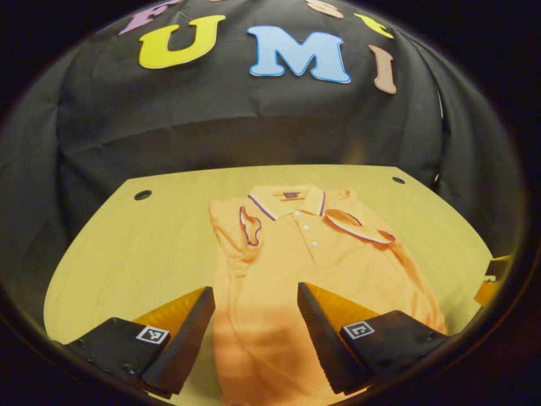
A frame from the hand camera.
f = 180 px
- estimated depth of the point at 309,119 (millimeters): 560
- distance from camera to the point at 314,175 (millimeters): 545
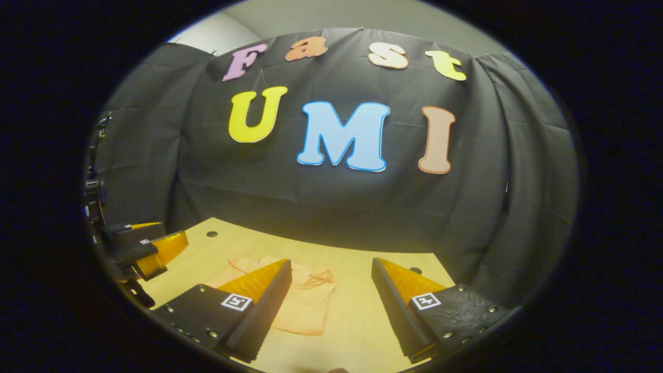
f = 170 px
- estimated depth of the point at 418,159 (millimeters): 560
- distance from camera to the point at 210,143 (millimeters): 666
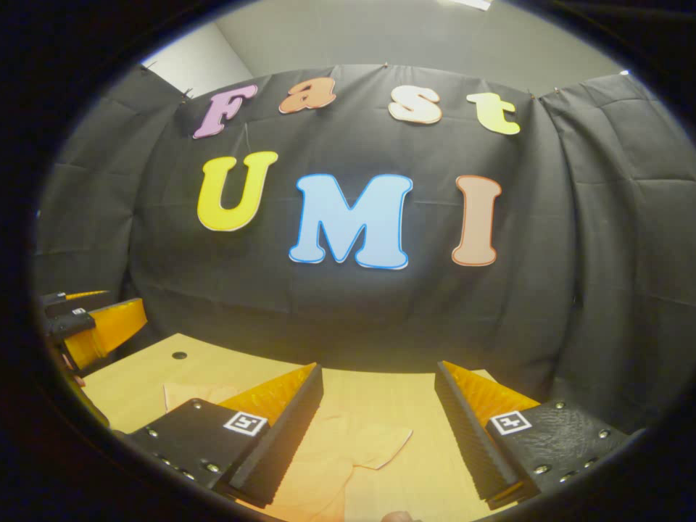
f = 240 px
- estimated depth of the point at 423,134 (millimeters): 629
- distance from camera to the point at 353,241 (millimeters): 655
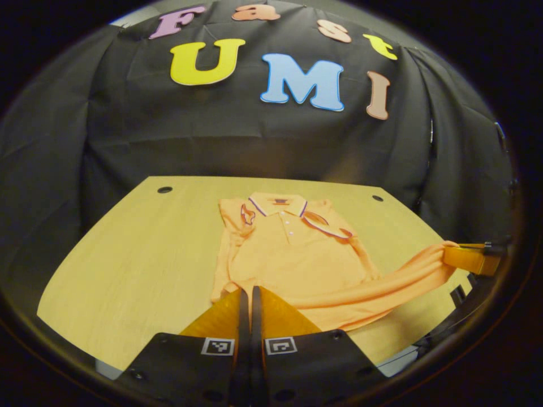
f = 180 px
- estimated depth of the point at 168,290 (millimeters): 237
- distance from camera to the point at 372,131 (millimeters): 703
